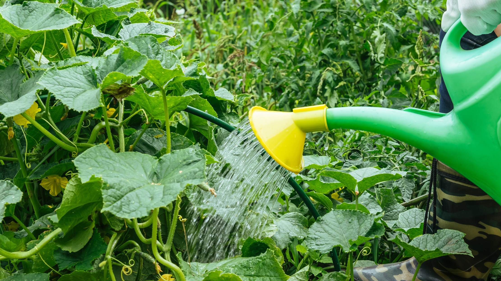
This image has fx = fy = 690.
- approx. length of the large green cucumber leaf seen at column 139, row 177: 15.1 cm
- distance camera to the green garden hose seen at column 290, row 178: 104.3 cm
